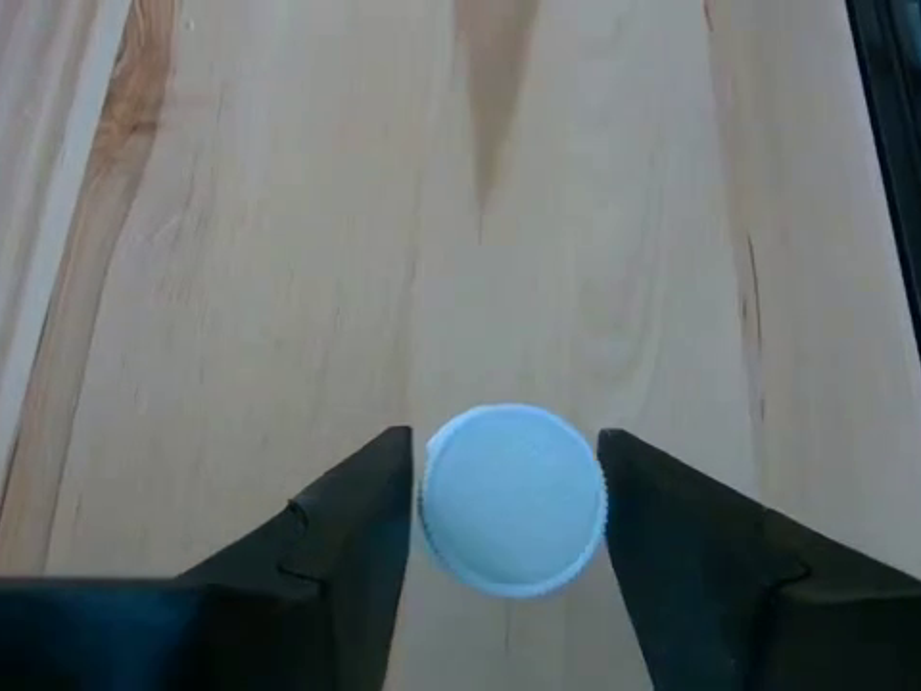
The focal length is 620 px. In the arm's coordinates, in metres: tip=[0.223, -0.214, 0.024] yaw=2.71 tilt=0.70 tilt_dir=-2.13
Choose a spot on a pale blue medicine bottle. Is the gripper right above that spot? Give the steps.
Pale blue medicine bottle: at (513, 501)
Where the gripper would land: (516, 459)
Error right in the picture ≈ -0.005 m
Error up in the picture ≈ -0.010 m
Picture right, in the arm's axes = (cos(yaw), sin(yaw)) = (cos(2.71), sin(2.71)) = (-0.908, 0.418)
Picture up, in the arm's axes = (-sin(yaw), cos(yaw)) = (-0.418, -0.908)
Move = error right · picture right + error up · picture up = -0.005 · (-0.908, 0.418) + (-0.010) · (-0.418, -0.908) = (0.009, 0.007) m
New position = tip + move = (0.223, -0.214) + (0.009, 0.007) = (0.232, -0.207) m
Distance to move = √(0.009² + 0.007²) = 0.011 m
Lined up (within 0.02 m)? 0.011 < 0.02, so yes
